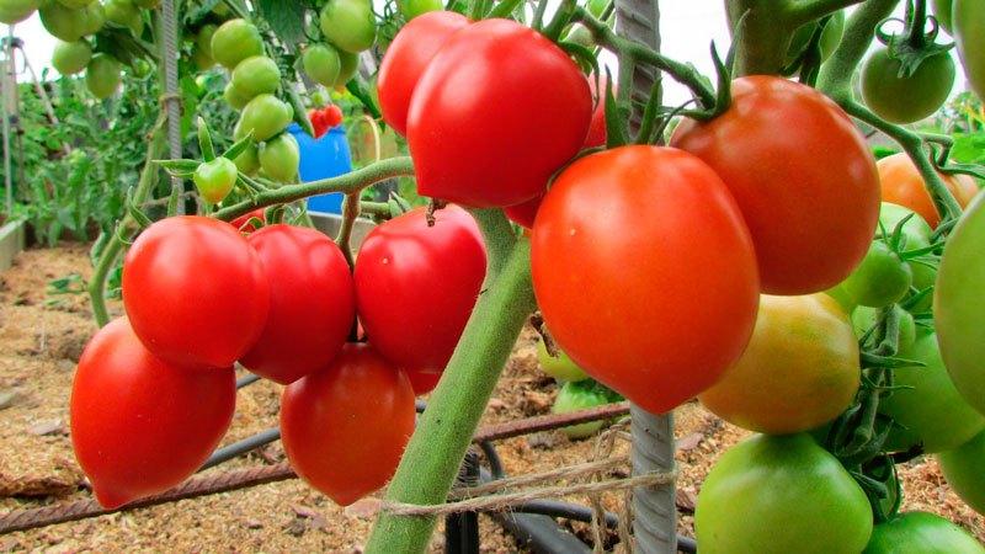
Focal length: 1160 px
Find out if the green unripe tomato at column 906, row 89 is farther than 78 cm from the camera
Format: JSON -> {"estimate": false}
How far away does pixel column 773, row 59 sit from the point where this was shot (centimeters)? Format: JSON -> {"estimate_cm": 38.7}
Who is nearer to the camera, the ripe red tomato at column 647, row 272 or the cluster of red tomatoes at column 278, row 342? Format: JSON -> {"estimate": "ripe red tomato"}
How far is pixel column 314, row 465 from me, looking through this camera (centimeters)? Format: JSON -> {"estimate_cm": 48.0}
Pixel column 640, row 8 is how far from the camera (centimeters)? Format: JSON -> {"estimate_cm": 41.8}
Where along the depth axis is pixel column 452, row 413, counting from the camera (centimeters)? Format: JSON -> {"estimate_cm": 40.0}
What's the spatial distance between the green unripe tomato at column 906, row 89 and the cluster of red tomatoes at column 278, row 342 (centimeters)? Format: JSON -> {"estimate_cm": 27.2}
